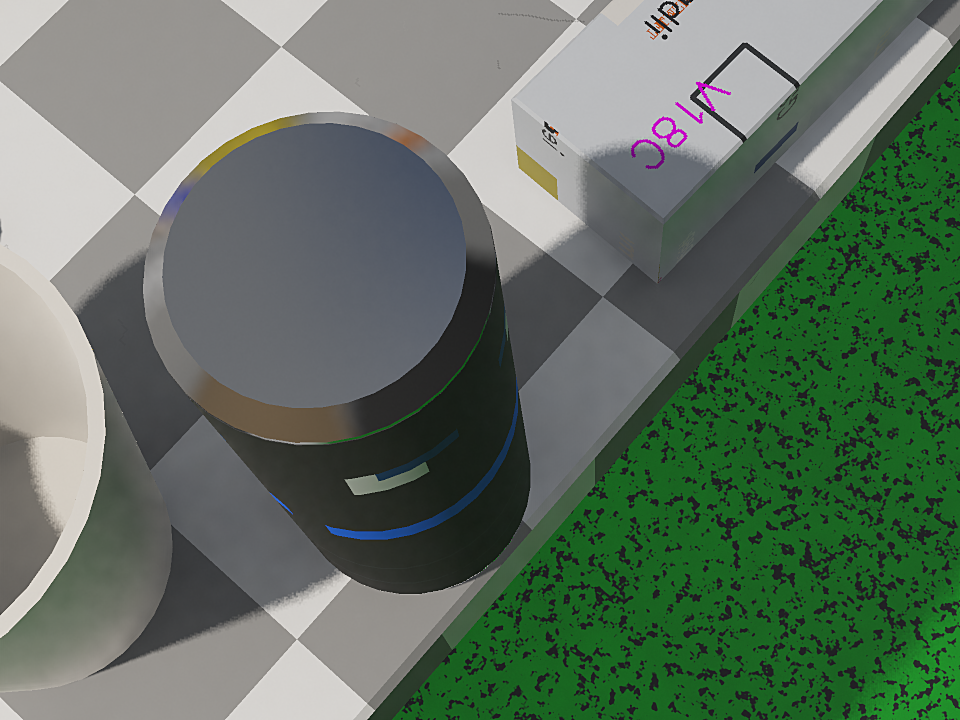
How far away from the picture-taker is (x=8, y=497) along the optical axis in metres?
0.355

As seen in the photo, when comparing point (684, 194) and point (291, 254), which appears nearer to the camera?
point (291, 254)

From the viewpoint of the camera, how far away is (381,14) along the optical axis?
15.47 inches

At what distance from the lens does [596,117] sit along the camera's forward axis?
1.111 ft

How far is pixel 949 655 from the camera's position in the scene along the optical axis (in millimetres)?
1062

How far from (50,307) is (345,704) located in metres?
0.117

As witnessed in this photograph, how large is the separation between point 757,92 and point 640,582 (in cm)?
78.8

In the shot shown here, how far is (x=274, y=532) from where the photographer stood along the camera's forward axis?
352 mm

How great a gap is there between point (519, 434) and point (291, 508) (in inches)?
1.91

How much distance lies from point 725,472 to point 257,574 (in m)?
0.798

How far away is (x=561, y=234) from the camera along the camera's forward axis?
370 millimetres

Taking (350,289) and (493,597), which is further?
(493,597)

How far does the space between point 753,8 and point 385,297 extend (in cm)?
15.8

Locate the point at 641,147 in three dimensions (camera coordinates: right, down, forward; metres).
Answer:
(0.035, -0.046, 0.336)

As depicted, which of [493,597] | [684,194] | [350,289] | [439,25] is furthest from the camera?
[439,25]

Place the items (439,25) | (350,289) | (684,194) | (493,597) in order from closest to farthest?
(350,289) < (684,194) < (493,597) < (439,25)

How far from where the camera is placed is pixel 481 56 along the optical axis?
1.270ft

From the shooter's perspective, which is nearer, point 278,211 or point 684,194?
point 278,211

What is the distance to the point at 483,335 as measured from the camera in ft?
0.746

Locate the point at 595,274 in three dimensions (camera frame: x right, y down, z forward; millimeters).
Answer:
(27, -20, 366)

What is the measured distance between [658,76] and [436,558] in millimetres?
117

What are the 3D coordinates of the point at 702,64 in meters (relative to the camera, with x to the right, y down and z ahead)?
(0.049, -0.065, 0.341)

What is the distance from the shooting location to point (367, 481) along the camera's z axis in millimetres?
245
